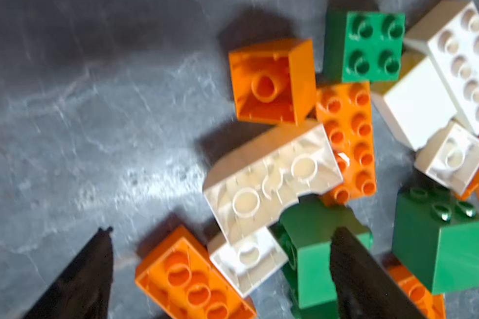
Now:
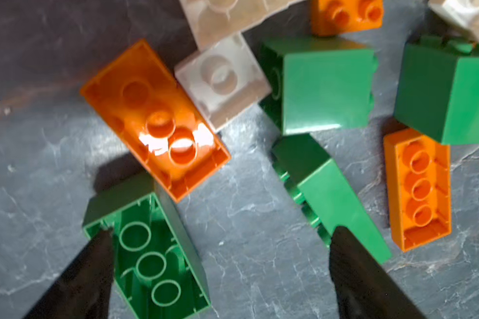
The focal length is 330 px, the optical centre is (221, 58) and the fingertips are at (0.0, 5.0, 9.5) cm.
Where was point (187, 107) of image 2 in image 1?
[220, 280]
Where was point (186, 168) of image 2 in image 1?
out of view
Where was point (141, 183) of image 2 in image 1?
out of view
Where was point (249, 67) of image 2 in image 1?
[269, 245]
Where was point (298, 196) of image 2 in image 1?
out of view
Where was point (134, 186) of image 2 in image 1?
out of view
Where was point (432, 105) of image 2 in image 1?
[422, 259]
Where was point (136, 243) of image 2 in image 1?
out of view
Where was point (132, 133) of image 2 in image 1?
[175, 304]
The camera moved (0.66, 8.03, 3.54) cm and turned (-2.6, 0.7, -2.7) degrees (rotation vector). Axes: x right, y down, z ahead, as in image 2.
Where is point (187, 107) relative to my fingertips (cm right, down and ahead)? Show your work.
Same point in image 1: (220, 280)
Lens distortion: small, but non-square pixels can throw off triangulation
Estimated depth ~ 14.0 cm
Right of the camera ~ -1.5 cm
Down from the camera ~ 1.9 cm
Offset = (right, down, depth) - fingertips = (-1.5, 1.9, 14.0) - (0.0, 5.0, 9.5) = (-1.5, -3.1, 4.5) cm
Would the fingertips close on that exact spot? no
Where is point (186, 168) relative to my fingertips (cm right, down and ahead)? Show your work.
Same point in image 1: out of view, so can't triangulate
Estimated depth ~ 14.9 cm
Right of the camera ~ -1.6 cm
Down from the camera ~ 4.6 cm
Offset = (right, down, depth) - fingertips = (-1.6, 4.6, 14.9) - (0.0, 5.0, 9.5) = (-1.6, -0.4, 5.4) cm
Would the fingertips close on that exact spot? no
